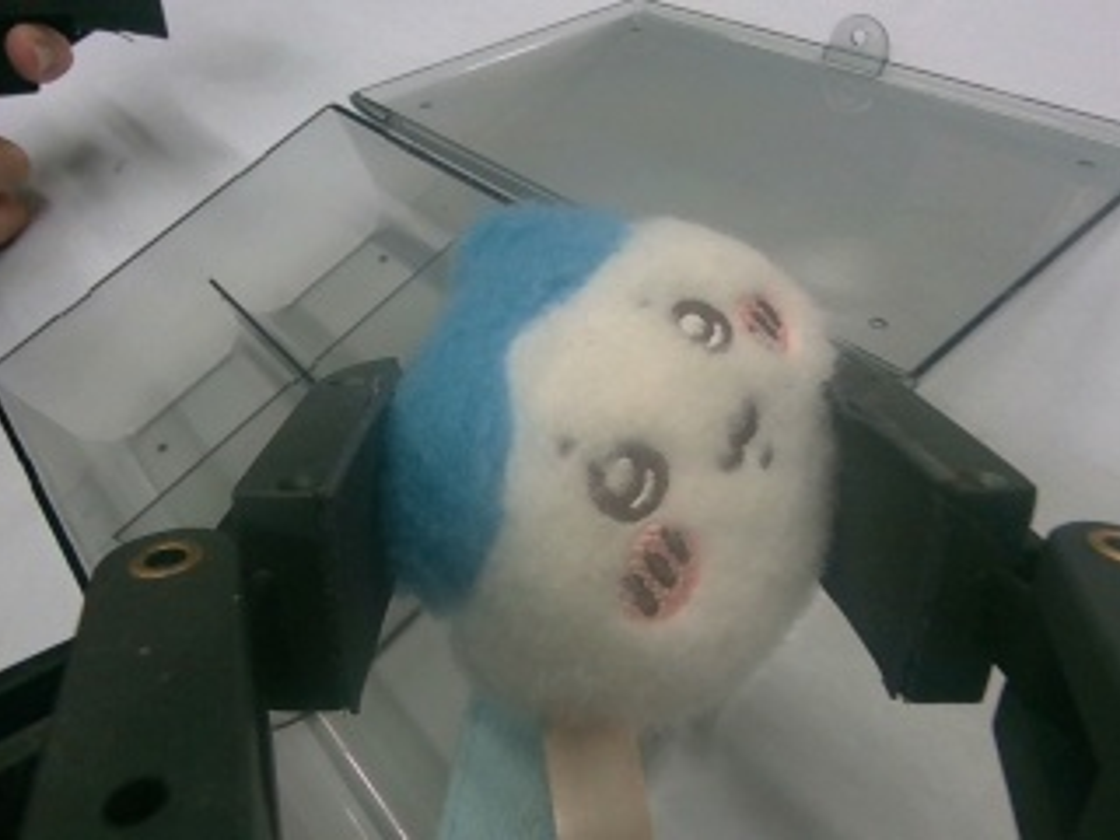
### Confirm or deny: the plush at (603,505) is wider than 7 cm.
No.

